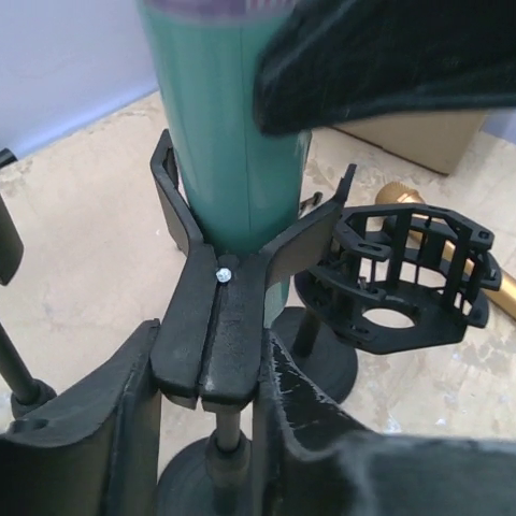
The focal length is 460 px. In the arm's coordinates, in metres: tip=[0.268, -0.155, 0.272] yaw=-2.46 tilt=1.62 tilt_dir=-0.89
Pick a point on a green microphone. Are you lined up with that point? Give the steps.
Green microphone: at (230, 129)
Going straight down, the gripper lands at: (211, 337)
Offset right in the image ~ 0.005 m
Offset up in the image ~ 0.003 m
Image right, in the arm's axes = (cos(yaw), sin(yaw)) = (cos(-2.46), sin(-2.46)) = (-0.777, -0.630)
Image up, in the arm's axes = (-sin(yaw), cos(yaw)) = (0.630, -0.777)
Move = offset right * image right + offset up * image up = 0.005 * (-0.777, -0.630) + 0.003 * (0.630, -0.777) = (-0.002, -0.005) m
Target = tip + move = (0.268, -0.155) + (-0.002, -0.005) = (0.266, -0.160) m
Length of the move = sqrt((-0.002)**2 + (-0.005)**2) = 0.005 m
Lined up (within 0.02 m)? 0.005 < 0.02, so yes
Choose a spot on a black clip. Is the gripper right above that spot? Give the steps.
Black clip: at (209, 312)
Going straight down, the gripper lands at: (211, 337)
Offset right in the image ~ 0.000 m
Offset up in the image ~ -0.008 m, ignoring height (the point only appears above the landing spot because of the viewpoint)
Image right, in the arm's axes = (cos(yaw), sin(yaw)) = (cos(-2.46), sin(-2.46)) = (-0.777, -0.630)
Image up, in the arm's axes = (-sin(yaw), cos(yaw)) = (0.630, -0.777)
Move = offset right * image right + offset up * image up = 0.000 * (-0.777, -0.630) + (-0.008) * (0.630, -0.777) = (-0.005, 0.006) m
Target = tip + move = (0.268, -0.155) + (-0.005, 0.006) = (0.263, -0.149) m
Length of the move = sqrt((-0.005)**2 + 0.006**2) = 0.008 m
Lined up (within 0.02 m)? 0.008 < 0.02, so yes
